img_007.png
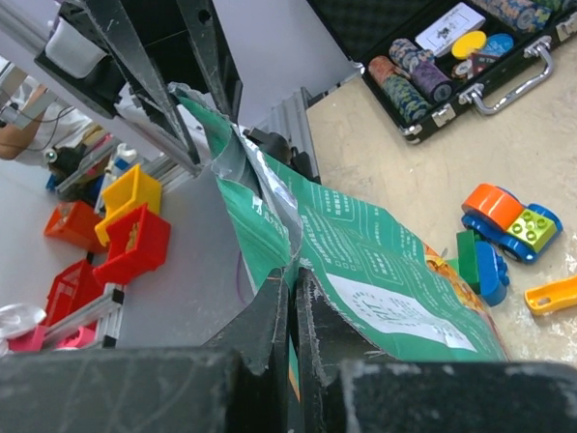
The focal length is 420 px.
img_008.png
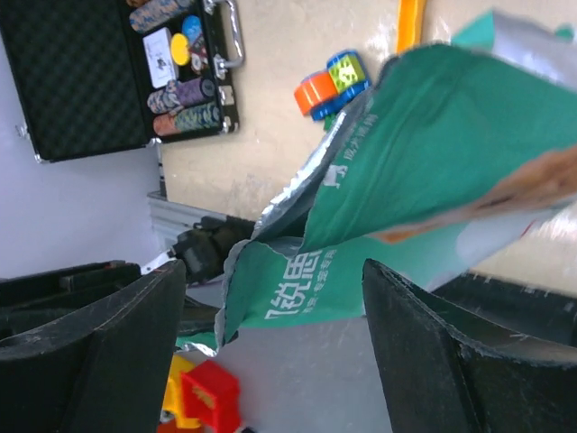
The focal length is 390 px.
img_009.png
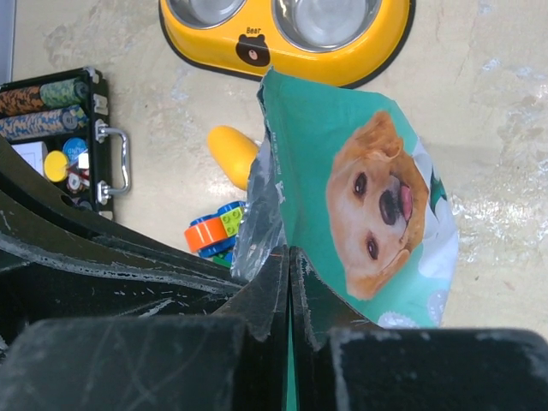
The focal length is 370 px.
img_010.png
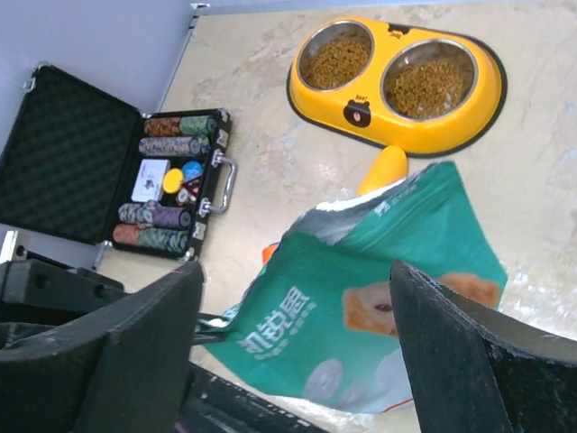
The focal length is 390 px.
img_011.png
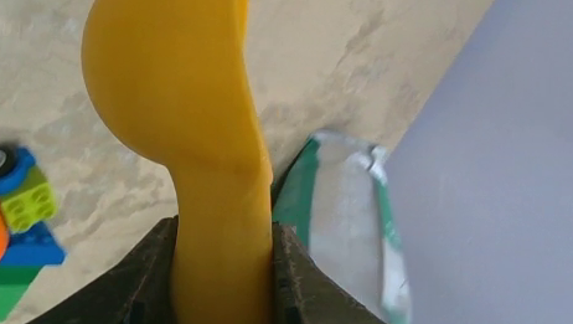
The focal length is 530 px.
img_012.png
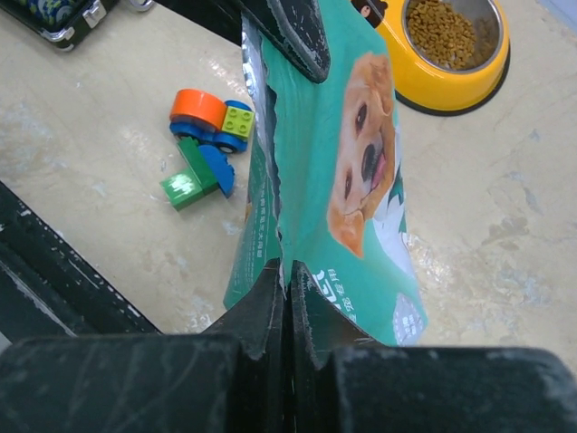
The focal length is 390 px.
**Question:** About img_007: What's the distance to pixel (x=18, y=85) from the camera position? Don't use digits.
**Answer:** forty-eight inches

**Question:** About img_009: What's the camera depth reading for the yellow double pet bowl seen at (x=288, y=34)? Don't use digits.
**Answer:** nineteen inches

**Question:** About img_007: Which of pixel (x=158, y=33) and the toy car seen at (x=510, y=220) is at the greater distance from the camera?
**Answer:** the toy car seen at (x=510, y=220)

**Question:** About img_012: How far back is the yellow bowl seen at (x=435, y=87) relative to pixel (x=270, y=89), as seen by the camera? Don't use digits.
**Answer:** fifteen inches

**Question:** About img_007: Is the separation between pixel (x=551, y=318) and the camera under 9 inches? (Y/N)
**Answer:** N

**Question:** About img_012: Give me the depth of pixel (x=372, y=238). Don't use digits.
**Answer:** eight inches

